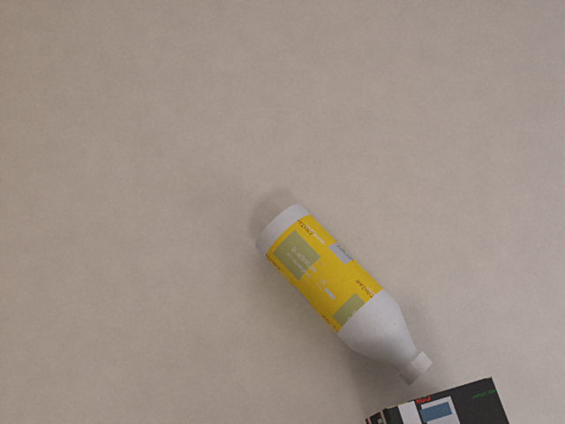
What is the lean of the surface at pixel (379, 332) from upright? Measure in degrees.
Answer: 62°.
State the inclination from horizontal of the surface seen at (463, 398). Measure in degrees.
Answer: 0°.
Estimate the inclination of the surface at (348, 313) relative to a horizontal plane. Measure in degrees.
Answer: 30°.
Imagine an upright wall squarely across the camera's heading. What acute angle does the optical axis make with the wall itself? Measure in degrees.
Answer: 20°.
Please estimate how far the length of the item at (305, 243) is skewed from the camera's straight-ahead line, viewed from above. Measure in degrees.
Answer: 42°.
